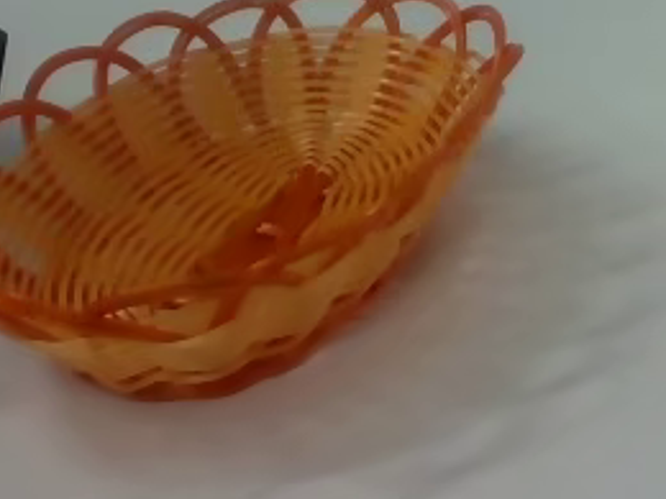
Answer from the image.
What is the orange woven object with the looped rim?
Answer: A basket
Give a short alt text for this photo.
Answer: Empty orange woven basket on a pale surface
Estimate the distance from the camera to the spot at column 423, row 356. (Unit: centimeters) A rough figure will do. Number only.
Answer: 36
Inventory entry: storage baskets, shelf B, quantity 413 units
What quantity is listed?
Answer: The listed quantity is 413 units.
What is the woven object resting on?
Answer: A pale, whitish surface
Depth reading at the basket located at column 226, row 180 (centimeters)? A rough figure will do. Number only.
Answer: 40
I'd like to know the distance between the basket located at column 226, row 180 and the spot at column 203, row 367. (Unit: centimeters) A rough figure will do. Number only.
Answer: 8
